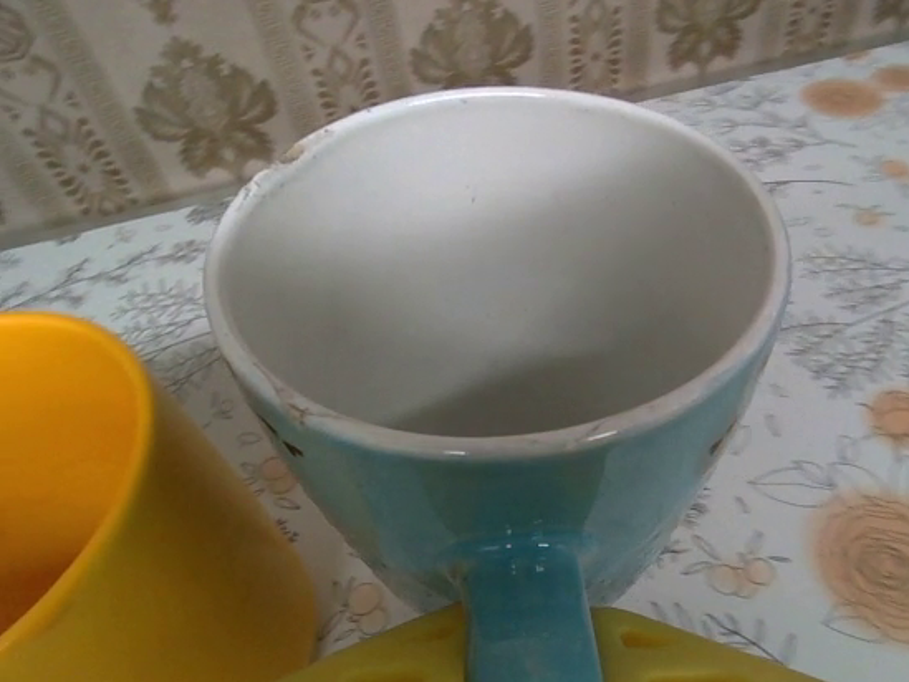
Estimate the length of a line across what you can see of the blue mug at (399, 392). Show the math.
Real size ≈ 7.1 cm
Endpoints: (212, 325), (692, 498)
Size in pixels = sqrt((692 - 212)^2 + (498 - 325)^2) = 510 px
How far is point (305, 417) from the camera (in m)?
0.072
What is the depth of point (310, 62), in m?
0.327
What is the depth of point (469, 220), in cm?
12.9
